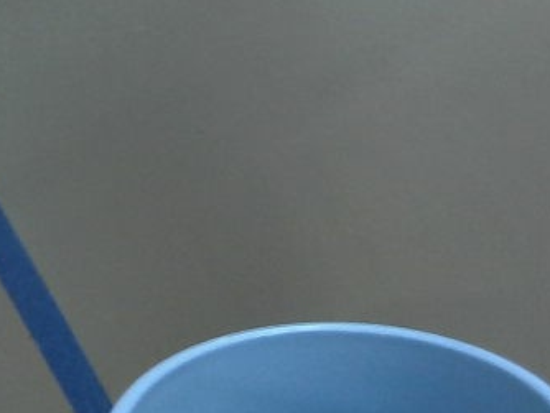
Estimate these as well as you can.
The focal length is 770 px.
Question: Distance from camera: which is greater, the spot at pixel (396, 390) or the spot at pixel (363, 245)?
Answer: spot at pixel (363, 245)

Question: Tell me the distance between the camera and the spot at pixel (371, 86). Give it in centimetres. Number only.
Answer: 22.8

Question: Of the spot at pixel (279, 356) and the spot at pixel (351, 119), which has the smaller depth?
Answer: spot at pixel (279, 356)

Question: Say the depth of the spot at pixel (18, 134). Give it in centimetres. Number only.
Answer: 21.3

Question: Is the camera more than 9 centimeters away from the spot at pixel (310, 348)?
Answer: yes

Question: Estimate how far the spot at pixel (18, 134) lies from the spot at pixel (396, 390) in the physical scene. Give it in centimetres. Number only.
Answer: 12.6

